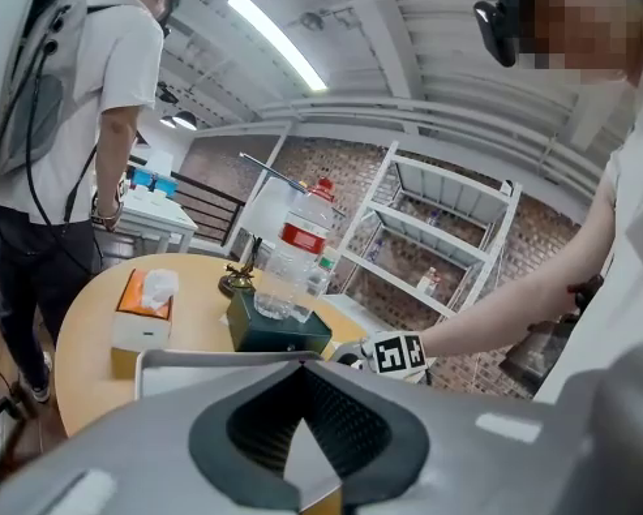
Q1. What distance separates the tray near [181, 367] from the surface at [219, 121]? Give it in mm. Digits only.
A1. 5881

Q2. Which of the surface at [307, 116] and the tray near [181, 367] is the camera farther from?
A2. surface at [307, 116]

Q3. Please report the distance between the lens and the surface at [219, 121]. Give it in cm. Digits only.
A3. 413.9

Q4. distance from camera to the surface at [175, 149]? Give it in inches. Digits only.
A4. 160.0

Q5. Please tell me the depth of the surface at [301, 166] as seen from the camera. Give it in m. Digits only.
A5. 2.826

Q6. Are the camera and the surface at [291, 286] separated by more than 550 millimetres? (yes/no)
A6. no

